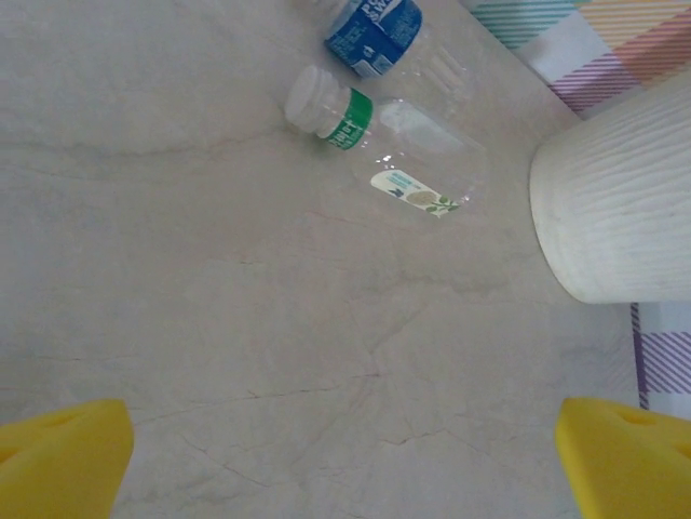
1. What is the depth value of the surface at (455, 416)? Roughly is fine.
Around 35 cm.
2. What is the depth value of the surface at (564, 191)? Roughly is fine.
Around 45 cm.
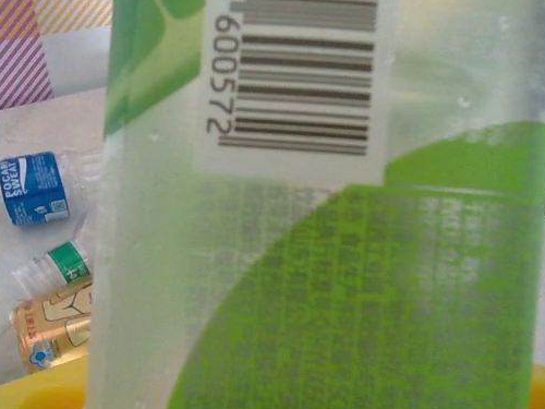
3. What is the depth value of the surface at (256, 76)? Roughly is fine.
Around 5 cm.
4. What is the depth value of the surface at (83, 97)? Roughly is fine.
Around 55 cm.
